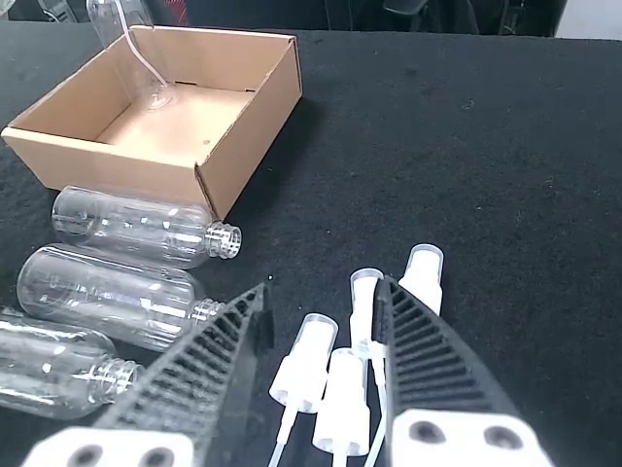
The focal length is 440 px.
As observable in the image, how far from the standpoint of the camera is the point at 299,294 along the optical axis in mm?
233

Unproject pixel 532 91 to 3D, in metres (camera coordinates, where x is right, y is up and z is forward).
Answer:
(0.161, 0.097, 0.314)

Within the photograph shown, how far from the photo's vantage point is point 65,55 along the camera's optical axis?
0.434 m

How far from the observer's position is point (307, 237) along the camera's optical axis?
10.08 inches

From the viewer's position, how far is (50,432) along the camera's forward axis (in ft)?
0.662

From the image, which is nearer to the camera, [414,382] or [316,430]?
[414,382]

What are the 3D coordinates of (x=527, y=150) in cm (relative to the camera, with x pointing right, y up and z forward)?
(14.0, 4.9, 27.9)

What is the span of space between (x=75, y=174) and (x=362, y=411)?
0.215 m

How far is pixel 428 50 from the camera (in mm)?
363

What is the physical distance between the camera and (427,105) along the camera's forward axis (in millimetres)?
318

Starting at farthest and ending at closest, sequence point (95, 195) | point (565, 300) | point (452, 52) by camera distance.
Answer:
point (452, 52)
point (95, 195)
point (565, 300)

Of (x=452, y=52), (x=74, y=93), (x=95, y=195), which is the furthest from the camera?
(x=452, y=52)

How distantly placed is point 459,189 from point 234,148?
136 mm

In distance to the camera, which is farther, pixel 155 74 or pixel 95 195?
pixel 155 74

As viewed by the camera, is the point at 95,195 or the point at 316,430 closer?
the point at 316,430

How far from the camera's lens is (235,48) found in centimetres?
31.4

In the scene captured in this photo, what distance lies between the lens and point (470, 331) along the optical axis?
21.0 centimetres

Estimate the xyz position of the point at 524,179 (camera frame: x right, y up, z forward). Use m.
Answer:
(0.131, 0.029, 0.264)

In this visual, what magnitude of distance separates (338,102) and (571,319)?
21.2 cm

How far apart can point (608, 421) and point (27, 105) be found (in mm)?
458

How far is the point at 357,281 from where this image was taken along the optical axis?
226 mm

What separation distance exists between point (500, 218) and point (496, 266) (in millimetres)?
33

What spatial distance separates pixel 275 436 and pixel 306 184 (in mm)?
151
